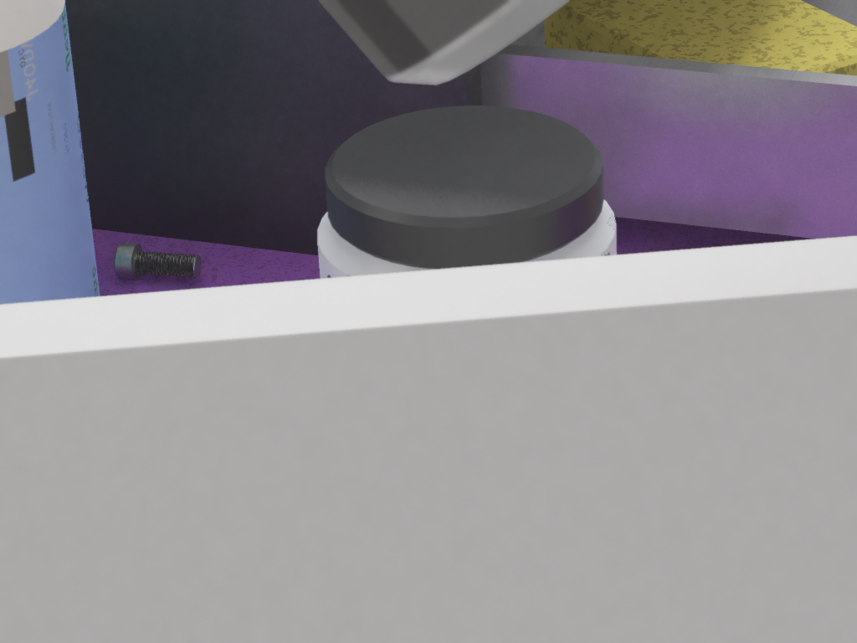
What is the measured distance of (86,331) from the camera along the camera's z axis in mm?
471

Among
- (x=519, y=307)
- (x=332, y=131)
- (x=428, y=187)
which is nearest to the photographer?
(x=519, y=307)

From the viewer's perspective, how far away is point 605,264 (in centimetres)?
48.4

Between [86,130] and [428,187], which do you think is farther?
[86,130]

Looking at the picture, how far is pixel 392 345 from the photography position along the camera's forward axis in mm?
469

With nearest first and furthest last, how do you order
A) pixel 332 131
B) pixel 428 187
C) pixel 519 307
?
pixel 519 307, pixel 428 187, pixel 332 131

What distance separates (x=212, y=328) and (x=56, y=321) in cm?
2.9

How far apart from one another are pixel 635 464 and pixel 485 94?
405mm

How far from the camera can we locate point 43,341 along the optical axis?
1.537 feet

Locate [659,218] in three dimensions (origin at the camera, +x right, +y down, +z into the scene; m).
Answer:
(0.076, -0.034, 0.878)

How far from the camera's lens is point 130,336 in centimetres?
46.8

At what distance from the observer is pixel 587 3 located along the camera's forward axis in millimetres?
943

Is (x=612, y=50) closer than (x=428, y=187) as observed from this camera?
No

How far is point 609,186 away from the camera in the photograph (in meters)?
0.878

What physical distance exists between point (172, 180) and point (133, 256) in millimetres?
36

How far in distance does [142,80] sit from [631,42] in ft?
0.546

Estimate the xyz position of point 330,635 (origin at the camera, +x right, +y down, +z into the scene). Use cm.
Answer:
(-1.8, 5.9, 49.7)

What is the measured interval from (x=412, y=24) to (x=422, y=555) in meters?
0.169

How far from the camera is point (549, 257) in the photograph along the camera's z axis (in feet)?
2.246

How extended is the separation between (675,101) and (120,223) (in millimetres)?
200

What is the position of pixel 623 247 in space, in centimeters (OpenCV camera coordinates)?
(6.5, -2.5, 89.5)

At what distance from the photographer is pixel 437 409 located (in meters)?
0.476

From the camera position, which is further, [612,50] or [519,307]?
[612,50]
